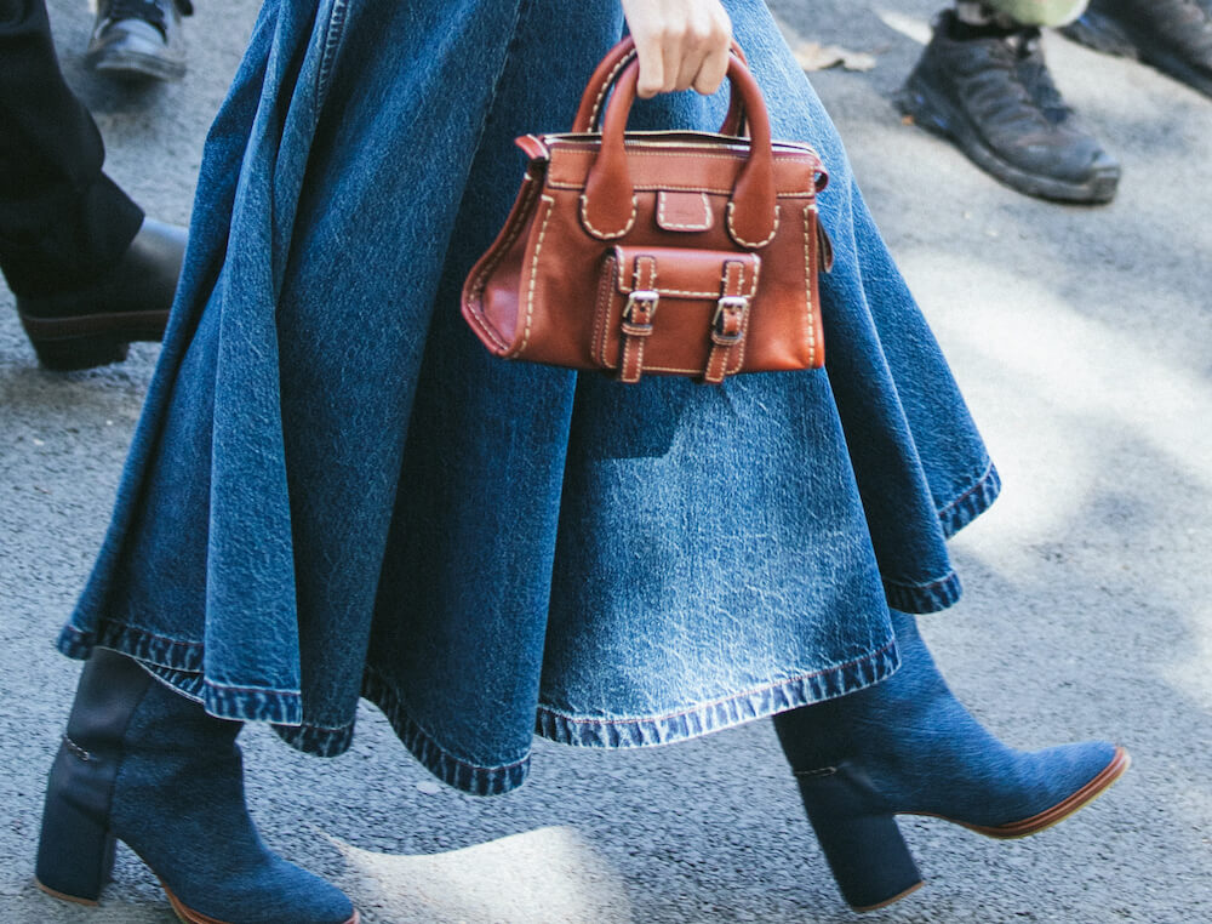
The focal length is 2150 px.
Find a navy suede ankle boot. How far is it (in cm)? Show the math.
Pixel: (922, 773)
Endpoints: (796, 775), (1126, 768)
Span in pixels = √((1126 − 796)² + (775 − 768)²) = 330 px
True span ≈ 22.7 cm
Depth = focal length × true span / span in pixels = 2150 × 22.7 / 330 = 147.9 cm
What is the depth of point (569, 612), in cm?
134.8
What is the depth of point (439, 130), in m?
1.248
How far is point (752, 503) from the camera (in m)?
1.355
